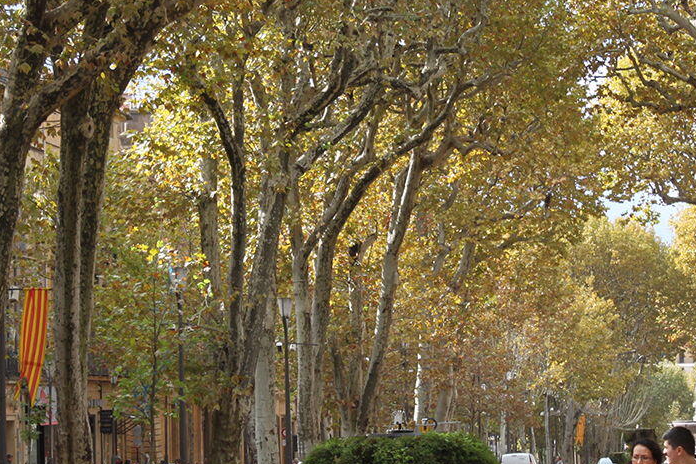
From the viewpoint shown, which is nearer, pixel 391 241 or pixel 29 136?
pixel 29 136

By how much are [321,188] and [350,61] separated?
10.3m

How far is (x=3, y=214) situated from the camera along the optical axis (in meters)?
24.7

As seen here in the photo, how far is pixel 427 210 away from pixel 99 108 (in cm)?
2796

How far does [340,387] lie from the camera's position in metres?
54.9

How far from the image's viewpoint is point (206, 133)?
4050cm

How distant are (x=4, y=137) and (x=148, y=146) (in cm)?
2016

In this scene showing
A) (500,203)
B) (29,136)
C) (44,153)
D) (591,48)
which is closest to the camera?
(29,136)

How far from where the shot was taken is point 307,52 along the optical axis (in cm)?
3737

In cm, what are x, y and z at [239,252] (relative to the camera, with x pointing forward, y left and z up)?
(3618, 194, -37)

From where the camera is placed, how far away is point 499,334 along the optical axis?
250ft

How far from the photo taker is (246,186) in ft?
132

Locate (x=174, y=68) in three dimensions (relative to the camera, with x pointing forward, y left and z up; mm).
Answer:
(29287, 2519, 2374)

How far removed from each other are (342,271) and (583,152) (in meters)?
11.9

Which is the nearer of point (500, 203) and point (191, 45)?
point (191, 45)

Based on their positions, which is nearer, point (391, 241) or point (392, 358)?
point (391, 241)

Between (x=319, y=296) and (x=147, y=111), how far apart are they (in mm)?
9429

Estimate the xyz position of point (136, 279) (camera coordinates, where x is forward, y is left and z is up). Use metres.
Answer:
(51.86, 5.43, -1.22)

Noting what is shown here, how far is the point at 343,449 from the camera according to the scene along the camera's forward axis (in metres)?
25.2

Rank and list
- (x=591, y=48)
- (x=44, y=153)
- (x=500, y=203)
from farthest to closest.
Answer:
(x=44, y=153), (x=500, y=203), (x=591, y=48)

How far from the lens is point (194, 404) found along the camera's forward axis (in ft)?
156

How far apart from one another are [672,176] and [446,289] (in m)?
9.24

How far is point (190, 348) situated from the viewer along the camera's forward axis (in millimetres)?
50848
